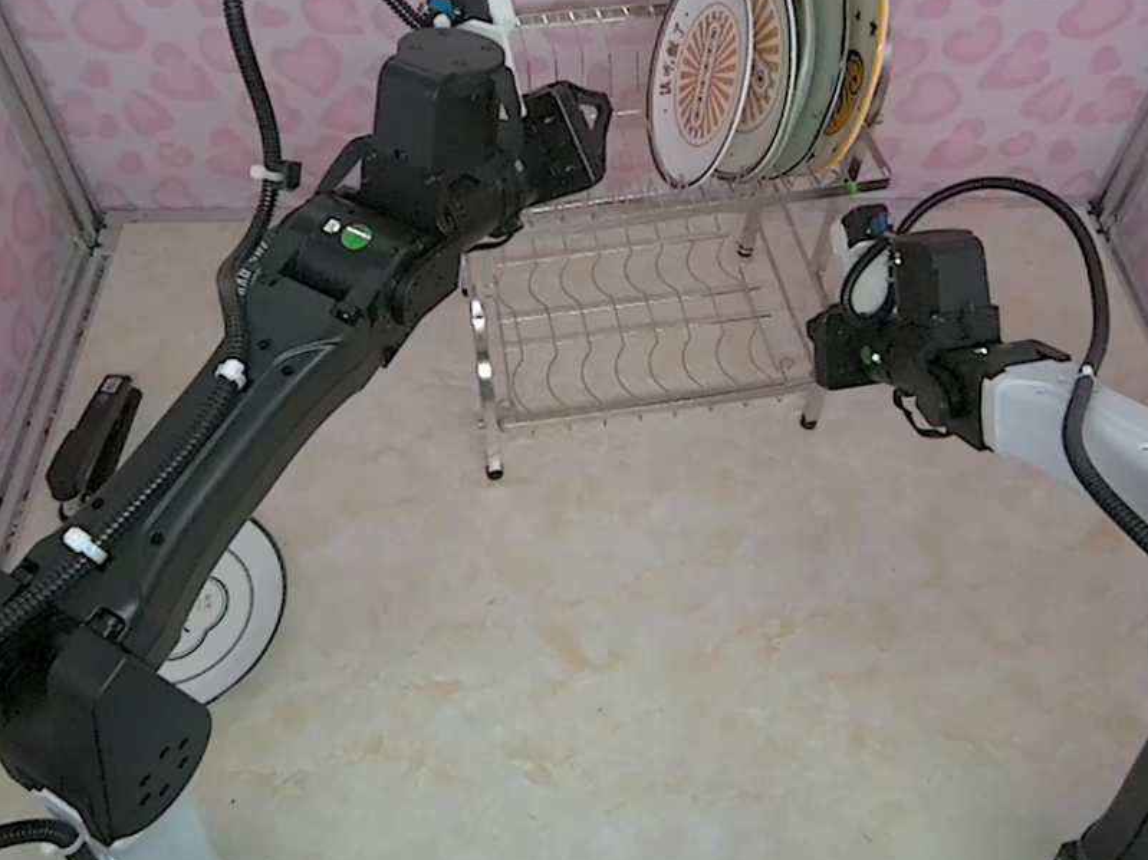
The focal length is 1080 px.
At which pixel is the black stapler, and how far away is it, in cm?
(75, 473), 95.4 cm
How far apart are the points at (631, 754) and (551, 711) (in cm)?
7.2
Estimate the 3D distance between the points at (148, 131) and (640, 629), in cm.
74.2
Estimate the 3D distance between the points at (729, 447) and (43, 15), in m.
0.797
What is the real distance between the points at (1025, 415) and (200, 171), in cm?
91.4
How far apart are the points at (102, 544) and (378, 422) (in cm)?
59.5
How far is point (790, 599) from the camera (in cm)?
93.3
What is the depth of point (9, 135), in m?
1.125
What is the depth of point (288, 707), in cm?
87.7
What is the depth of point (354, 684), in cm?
89.3
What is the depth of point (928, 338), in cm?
75.7
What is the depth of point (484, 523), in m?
0.985
